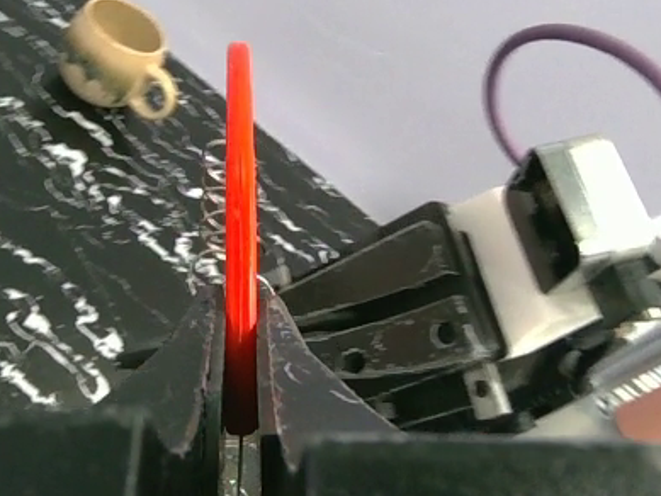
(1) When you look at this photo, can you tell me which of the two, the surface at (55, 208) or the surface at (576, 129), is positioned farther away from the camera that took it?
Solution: The surface at (576, 129), I'd say.
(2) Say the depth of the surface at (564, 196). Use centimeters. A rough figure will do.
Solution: I'd say 21 centimetres.
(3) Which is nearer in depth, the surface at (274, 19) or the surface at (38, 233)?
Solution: The surface at (38, 233), I think.
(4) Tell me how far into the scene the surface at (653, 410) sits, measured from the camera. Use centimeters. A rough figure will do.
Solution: About 88 centimetres from the camera.
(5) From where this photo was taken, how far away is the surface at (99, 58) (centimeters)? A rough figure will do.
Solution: Close to 61 centimetres.
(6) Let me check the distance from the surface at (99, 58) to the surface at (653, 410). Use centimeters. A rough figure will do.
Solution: Around 78 centimetres, point to point.
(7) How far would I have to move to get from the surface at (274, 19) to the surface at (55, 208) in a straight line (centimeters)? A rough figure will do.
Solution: Looks like 39 centimetres.
